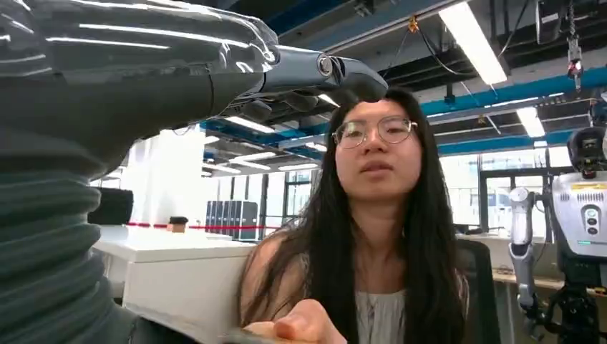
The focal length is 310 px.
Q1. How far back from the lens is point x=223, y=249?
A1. Looks like 484 millimeters.

